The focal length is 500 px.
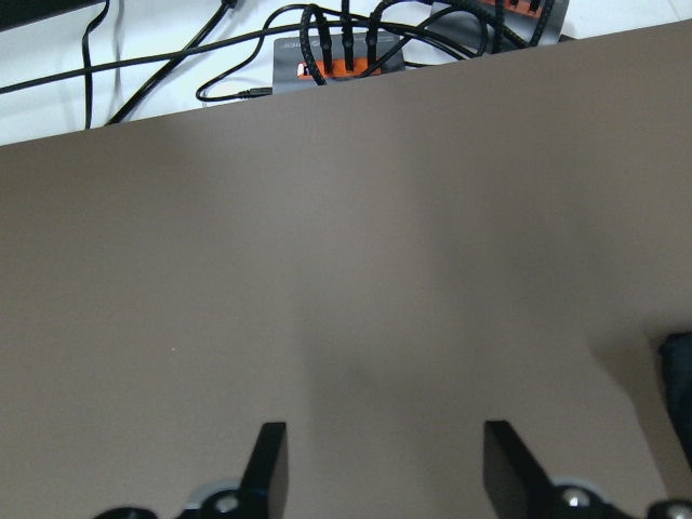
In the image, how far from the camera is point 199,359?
253 mm

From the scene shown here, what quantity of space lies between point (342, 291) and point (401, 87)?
13.4cm

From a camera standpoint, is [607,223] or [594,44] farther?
[594,44]

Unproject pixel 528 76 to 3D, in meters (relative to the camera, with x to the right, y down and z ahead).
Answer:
(0.110, -0.113, 0.305)

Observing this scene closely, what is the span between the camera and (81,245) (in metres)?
0.281

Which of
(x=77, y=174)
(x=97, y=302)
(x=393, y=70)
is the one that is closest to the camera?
(x=97, y=302)

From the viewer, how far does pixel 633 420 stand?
232 millimetres

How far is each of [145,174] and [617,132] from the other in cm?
27.7

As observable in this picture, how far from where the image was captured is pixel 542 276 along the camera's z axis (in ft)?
0.863

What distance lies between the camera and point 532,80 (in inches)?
11.97

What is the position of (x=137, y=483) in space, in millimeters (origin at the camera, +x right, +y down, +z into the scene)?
(-96, 102, 230)

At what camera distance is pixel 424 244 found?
273 millimetres

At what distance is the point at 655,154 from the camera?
28.6 cm

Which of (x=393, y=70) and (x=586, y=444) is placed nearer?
(x=586, y=444)

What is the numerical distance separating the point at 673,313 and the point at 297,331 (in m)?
0.189

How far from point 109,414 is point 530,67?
11.98 inches

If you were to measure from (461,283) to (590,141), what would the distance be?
0.388 feet

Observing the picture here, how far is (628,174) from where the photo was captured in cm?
28.3

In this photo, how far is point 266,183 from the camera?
0.291 m

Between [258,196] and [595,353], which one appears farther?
[258,196]

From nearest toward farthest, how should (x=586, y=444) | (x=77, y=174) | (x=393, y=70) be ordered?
(x=586, y=444) < (x=77, y=174) < (x=393, y=70)

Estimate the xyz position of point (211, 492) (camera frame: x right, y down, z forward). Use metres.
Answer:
(-0.029, 0.050, 0.109)

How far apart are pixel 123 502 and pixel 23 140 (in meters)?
0.303
